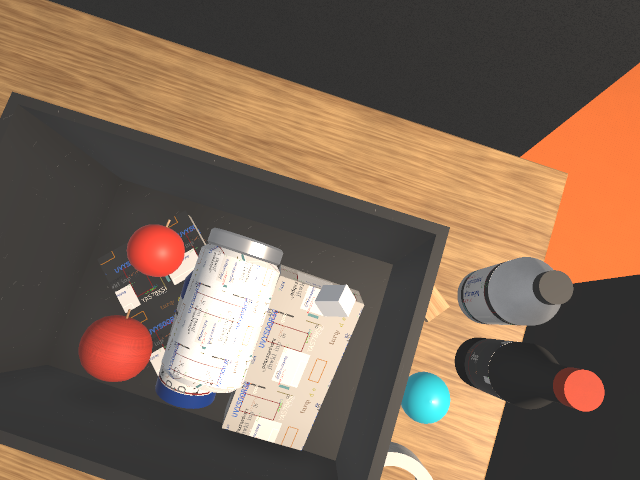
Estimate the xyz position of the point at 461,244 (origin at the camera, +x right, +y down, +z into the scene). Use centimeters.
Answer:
(17.9, 0.6, 60.7)

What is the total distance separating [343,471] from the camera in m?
0.477

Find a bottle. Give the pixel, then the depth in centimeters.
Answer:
[526,375], 41.4 centimeters

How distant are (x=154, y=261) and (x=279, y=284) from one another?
0.465 feet

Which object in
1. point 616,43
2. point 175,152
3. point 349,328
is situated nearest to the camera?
point 175,152

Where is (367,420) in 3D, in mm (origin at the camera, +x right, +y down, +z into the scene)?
(43, 163, 432)

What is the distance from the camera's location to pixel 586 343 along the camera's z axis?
1053 mm

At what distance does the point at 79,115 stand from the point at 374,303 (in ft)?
1.234

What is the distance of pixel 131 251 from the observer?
514 millimetres

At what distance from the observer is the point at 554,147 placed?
1479mm

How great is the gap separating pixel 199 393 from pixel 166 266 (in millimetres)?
139

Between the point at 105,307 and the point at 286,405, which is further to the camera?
the point at 105,307

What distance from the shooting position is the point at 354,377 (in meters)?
0.576

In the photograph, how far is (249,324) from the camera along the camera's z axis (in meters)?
0.410

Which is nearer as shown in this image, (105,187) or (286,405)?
(286,405)

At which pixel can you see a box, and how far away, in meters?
(290, 363), 0.501 meters

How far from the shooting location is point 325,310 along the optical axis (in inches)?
18.26

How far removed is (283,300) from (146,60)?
15.52 inches

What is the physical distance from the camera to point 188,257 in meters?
0.569
